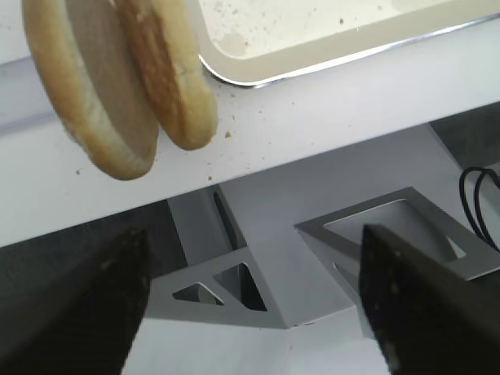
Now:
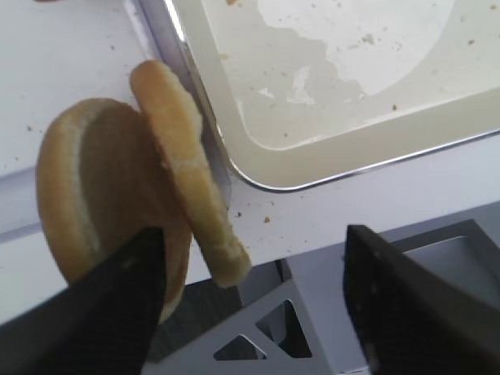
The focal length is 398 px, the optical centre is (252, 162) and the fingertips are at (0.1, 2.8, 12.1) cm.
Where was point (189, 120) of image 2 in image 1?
out of view
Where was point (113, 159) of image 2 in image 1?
[89, 19]
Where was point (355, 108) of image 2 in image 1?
[307, 19]
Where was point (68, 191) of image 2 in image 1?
[57, 19]
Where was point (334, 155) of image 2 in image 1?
[291, 60]
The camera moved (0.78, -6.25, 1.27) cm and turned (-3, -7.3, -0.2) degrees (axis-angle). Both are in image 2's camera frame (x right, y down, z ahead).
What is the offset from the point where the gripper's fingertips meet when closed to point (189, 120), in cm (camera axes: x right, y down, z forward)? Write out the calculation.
Match in image 1: out of view, so can't triangulate
Depth by eye ≈ 11.8 cm
Right of the camera = (x − centre x) × depth ÷ focal length = (189 − 252) × 11.8 ÷ 398 = -1.9 cm
Down from the camera = (y − centre y) × depth ÷ focal length = (120 − 162) × 11.8 ÷ 398 = -1.2 cm
From the fingertips = (right, down, depth) − fingertips = (-1.9, -1.2, 11.8) − (0.1, 2.8, 12.1) = (-2.0, -4.0, -0.3) cm
Would closing now pinch that exact spot? no
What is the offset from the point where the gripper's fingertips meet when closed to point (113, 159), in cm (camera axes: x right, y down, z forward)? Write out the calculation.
Match in image 1: (89, 19)
Lens distortion: small
With the camera's turn undone = (89, 19) rotated by (3, 7.3, 0.2) degrees = (143, 1)
Shift in y = 1 − 159 = -158 px
Pixels from centre = 1 − 162 = -161 px
Depth = (focal length × move down − pixels from centre × move ahead) ÷ shift = (398 × (-6.25) − (-161) × 1.27) ÷ (-158) = (-2487.5 − (-204.47)) ÷ (-158) = -2283.03 ÷ (-158) = 14.4 cm
Right of the camera = (x − centre x) × depth ÷ focal length = (113 − 252) × 14.4 ÷ 398 = -5.0 cm
Down from the camera = (y − centre y) × depth ÷ focal length = (159 − 162) × 14.4 ÷ 398 = -0.1 cm
From the fingertips = (right, down, depth) − fingertips = (-5.0, -0.1, 14.4) − (0.1, 2.8, 12.1) = (-5.1, -2.9, 2.3) cm
Would closing now pinch that exact spot? no
